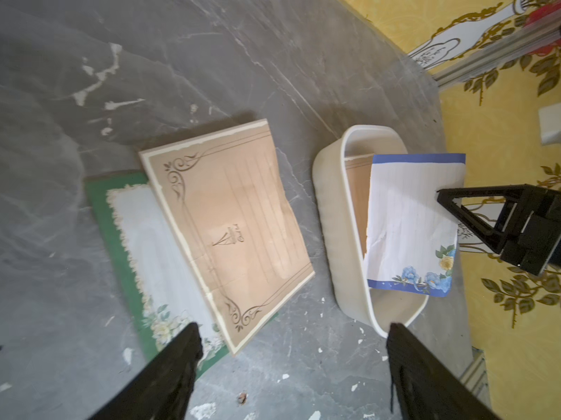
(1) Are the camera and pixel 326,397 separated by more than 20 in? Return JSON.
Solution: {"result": false}
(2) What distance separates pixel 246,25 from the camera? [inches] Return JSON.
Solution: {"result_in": 10.9}
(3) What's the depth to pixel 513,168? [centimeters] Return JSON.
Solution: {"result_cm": 56.5}
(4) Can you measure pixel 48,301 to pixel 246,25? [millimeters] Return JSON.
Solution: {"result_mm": 307}
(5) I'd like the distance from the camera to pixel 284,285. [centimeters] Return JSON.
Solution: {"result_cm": 26.9}
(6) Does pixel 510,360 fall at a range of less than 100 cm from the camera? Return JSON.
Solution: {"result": true}
